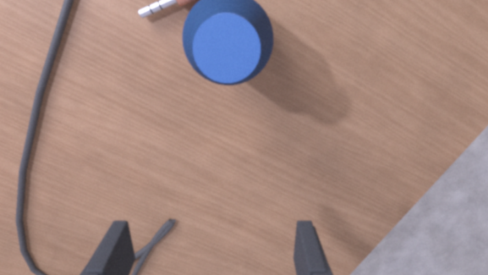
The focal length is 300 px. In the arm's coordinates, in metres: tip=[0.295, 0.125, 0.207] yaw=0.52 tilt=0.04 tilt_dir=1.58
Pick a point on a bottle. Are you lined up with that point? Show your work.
Bottle: at (227, 38)
Going straight down, the gripper lands at: (225, 104)
Error right in the image: about 0.006 m
Error up in the image: about 0.066 m
Image right, in the arm's axes = (cos(yaw), sin(yaw)) = (cos(0.52), sin(0.52)) = (0.868, 0.497)
Image up, in the arm's axes = (-sin(yaw), cos(yaw)) = (-0.497, 0.868)
Move = error right * image right + error up * image up = 0.006 * (0.868, 0.497) + 0.066 * (-0.497, 0.868) = (-0.028, 0.060) m
New position = tip + move = (0.295, 0.125) + (-0.028, 0.060) = (0.267, 0.185) m
Length of the move = sqrt((-0.028)^2 + 0.060^2) = 0.066 m
Lined up (within 0.02 m)? 0.066 >= 0.02, so no
